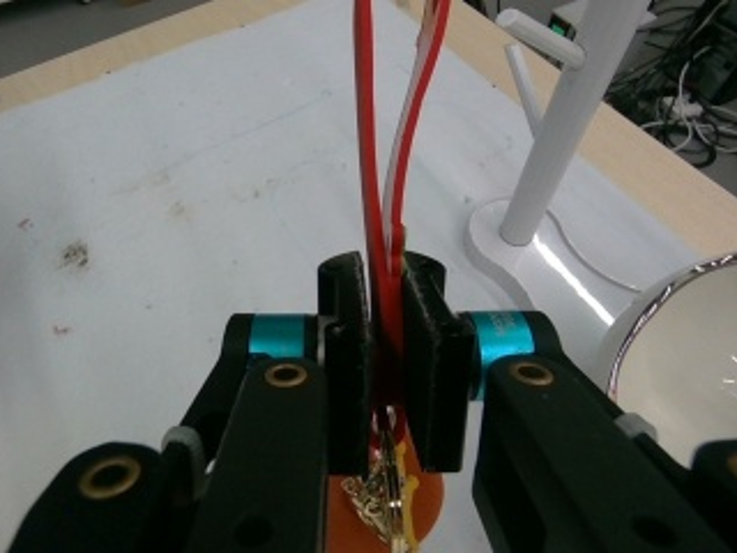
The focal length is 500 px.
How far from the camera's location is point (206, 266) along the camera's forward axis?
31.1 centimetres

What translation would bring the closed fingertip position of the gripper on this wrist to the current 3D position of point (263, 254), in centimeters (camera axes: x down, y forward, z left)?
(-2.0, 20.3, 6.6)

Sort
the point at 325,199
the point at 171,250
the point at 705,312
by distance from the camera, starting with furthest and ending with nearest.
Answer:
1. the point at 325,199
2. the point at 171,250
3. the point at 705,312

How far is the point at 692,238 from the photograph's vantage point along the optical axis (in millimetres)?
340

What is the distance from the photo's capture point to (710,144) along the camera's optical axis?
1251mm

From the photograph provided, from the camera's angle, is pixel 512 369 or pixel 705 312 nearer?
pixel 512 369

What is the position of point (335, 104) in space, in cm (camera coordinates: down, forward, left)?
(-13.5, 39.1, 2.7)

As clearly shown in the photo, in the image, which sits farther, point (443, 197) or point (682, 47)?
point (682, 47)

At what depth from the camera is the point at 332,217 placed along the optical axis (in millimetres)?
332

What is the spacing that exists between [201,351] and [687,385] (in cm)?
24.9

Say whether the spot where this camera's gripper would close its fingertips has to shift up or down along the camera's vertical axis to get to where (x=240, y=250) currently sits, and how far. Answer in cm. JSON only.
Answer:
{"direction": "up", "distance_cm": 2.4}

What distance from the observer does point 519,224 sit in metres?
0.295

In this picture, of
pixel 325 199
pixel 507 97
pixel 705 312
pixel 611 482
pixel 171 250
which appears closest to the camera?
pixel 611 482

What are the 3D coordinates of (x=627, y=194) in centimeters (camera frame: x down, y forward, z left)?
(-5.4, 34.5, -17.0)

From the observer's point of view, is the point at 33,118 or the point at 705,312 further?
the point at 33,118

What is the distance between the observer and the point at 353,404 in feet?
0.266

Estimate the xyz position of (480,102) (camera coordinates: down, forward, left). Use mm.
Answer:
(-133, 392, -85)

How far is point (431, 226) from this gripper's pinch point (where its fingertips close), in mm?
223

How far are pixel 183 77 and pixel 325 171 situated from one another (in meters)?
0.167

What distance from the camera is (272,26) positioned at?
44.8 cm

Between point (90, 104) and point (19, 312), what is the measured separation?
7.59 inches

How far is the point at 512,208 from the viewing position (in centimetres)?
29.1

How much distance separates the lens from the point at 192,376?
0.272 metres

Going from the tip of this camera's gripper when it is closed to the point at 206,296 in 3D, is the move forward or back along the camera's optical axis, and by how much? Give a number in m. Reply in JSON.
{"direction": "forward", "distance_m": 0.187}

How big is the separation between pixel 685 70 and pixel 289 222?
1.358 meters

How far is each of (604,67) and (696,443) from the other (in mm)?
177

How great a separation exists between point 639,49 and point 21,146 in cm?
146.3
